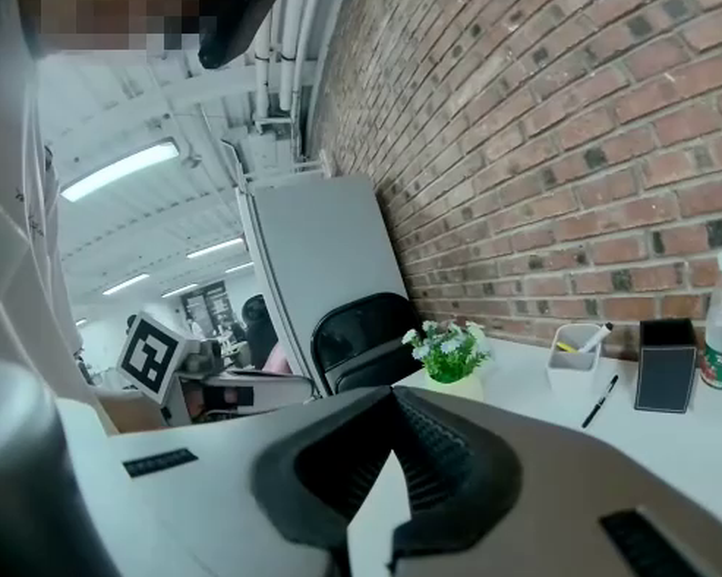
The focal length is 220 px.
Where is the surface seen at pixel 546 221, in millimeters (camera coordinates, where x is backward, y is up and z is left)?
(-361, 144, -395)

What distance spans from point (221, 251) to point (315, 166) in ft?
7.763

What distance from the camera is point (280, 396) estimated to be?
0.179 meters

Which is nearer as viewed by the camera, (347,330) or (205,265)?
(347,330)

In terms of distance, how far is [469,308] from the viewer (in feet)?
2.286

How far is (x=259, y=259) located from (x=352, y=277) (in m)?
0.351

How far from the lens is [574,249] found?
32.0 cm

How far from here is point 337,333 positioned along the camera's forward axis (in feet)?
2.642

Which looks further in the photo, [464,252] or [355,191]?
[355,191]

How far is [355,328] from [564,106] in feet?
2.842

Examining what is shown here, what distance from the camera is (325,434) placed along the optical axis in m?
0.068

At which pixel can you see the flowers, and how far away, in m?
[451,350], 0.381 m

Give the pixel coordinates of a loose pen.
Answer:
(601, 401)

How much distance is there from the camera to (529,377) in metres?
0.381

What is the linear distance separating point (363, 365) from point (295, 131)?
208.5cm

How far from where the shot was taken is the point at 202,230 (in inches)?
123.55

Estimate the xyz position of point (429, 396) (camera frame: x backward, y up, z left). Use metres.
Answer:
(-0.093, -0.051, -0.031)

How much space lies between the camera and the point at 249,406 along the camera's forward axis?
177 mm

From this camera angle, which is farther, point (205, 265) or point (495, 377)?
point (205, 265)
